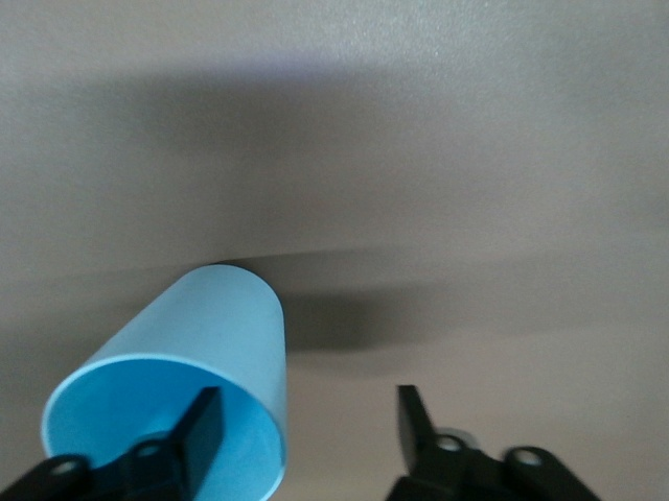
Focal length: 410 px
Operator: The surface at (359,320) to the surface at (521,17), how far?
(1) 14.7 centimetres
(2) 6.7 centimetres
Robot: 1
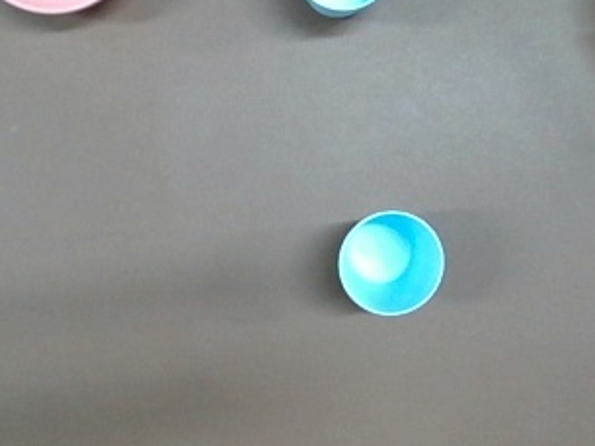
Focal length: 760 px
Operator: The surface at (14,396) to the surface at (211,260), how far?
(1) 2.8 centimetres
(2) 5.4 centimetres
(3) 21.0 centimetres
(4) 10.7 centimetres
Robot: 3
